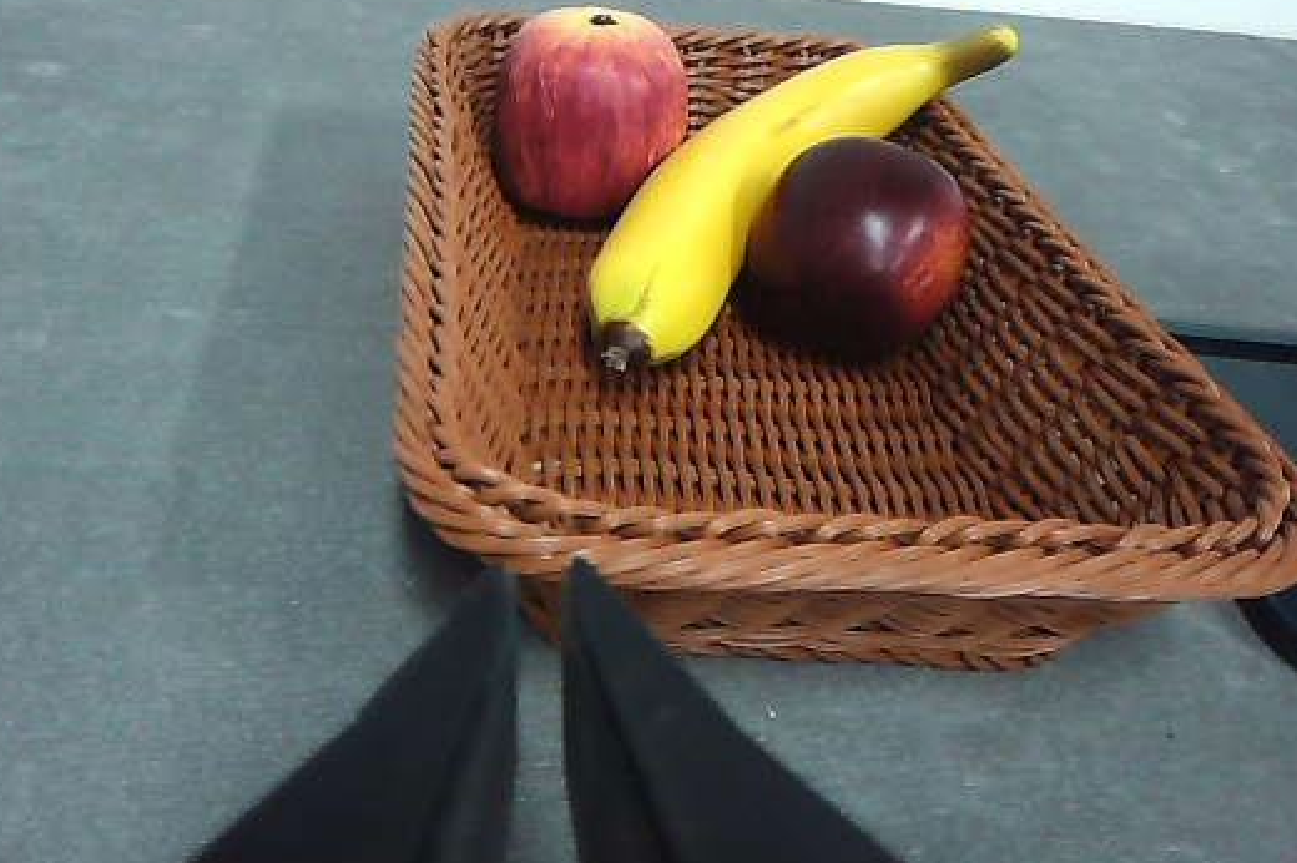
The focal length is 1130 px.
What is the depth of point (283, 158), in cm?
46.0
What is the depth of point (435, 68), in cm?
38.6
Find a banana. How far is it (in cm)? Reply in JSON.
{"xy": [662, 273], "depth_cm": 32.5}
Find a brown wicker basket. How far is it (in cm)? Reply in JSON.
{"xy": [1001, 490], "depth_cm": 30.9}
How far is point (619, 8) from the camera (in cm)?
67.8
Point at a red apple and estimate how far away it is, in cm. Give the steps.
Location: (589, 115)
Endpoints: (577, 217), (605, 9)
Apparent size = √((605 - 577)² + (217 - 9)²) = 210 px
Physical size ≈ 7.3 cm
Depth = focal length · physical size / apparent size = 1130 · 7.3 / 210 = 39.3 cm
